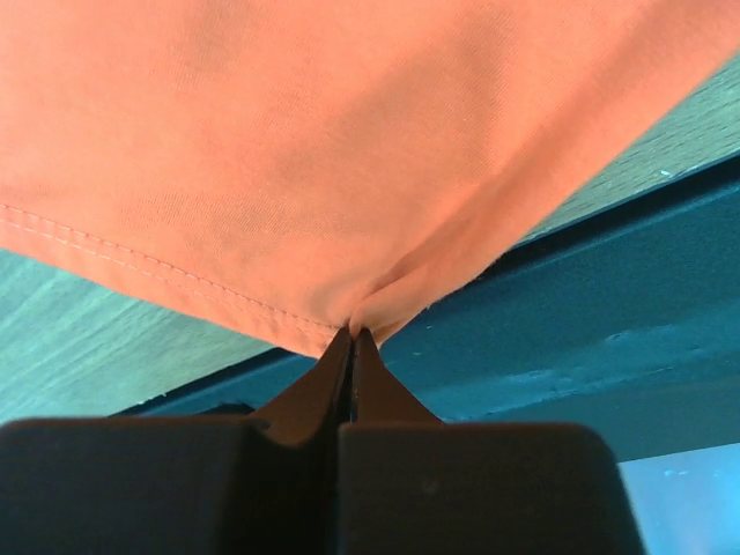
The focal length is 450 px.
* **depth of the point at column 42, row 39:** 9.3 cm
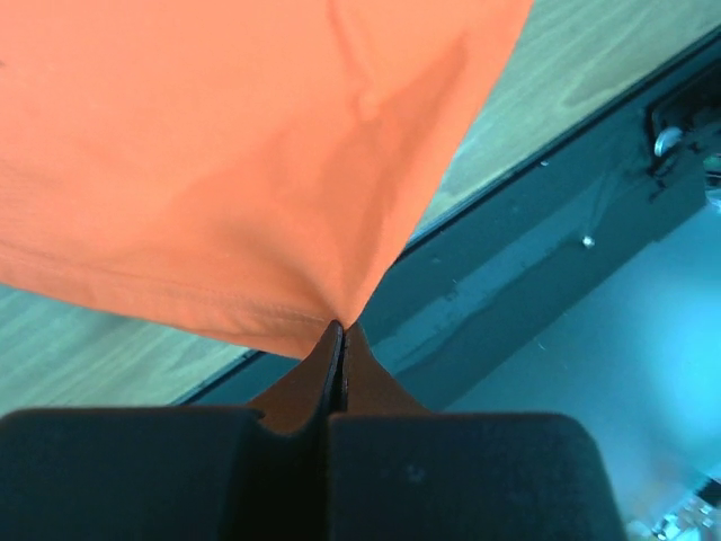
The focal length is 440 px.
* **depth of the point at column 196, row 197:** 21.8 cm
